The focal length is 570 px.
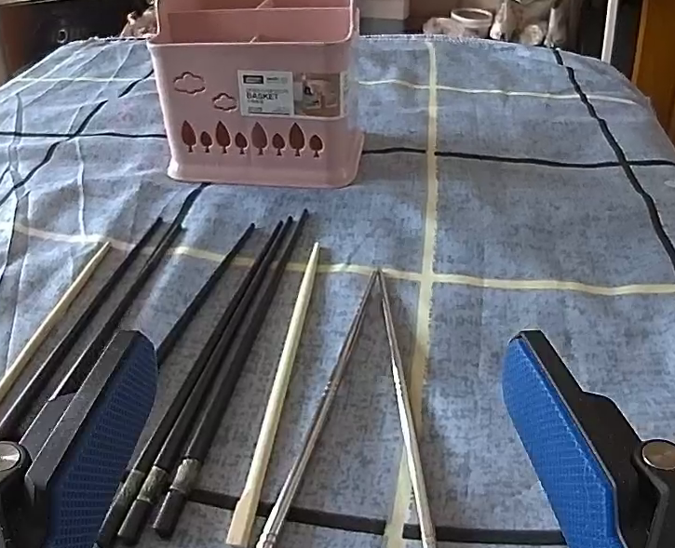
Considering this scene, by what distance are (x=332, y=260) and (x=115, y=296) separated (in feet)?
0.437

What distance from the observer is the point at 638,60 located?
52.44 inches

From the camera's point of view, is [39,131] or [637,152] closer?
[637,152]

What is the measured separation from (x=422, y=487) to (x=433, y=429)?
31mm

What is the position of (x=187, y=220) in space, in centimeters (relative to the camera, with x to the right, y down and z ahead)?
(-10.3, -3.5, 38.4)

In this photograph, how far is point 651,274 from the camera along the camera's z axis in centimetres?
31.8

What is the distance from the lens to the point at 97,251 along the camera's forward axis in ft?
1.155

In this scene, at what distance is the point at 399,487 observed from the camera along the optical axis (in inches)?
9.00

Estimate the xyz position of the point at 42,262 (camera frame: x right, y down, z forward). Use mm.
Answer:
(-196, -2, 346)

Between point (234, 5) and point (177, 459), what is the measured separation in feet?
1.166

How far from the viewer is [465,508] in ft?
0.714

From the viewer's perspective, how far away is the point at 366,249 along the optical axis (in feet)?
1.158

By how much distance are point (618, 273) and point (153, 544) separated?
0.960 feet

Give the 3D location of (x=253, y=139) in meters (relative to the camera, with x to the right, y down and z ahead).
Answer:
(-0.061, -0.098, 0.408)

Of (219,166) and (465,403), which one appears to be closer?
(465,403)

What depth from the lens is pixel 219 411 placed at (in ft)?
0.857

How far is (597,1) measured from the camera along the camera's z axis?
4.705 feet

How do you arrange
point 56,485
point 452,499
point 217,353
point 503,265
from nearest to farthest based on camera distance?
1. point 56,485
2. point 452,499
3. point 217,353
4. point 503,265

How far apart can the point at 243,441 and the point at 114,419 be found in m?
0.161

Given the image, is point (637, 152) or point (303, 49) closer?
point (303, 49)

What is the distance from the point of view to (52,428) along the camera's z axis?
8.4 cm

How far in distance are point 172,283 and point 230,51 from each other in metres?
0.162

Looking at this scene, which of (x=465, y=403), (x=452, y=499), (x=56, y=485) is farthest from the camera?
(x=465, y=403)
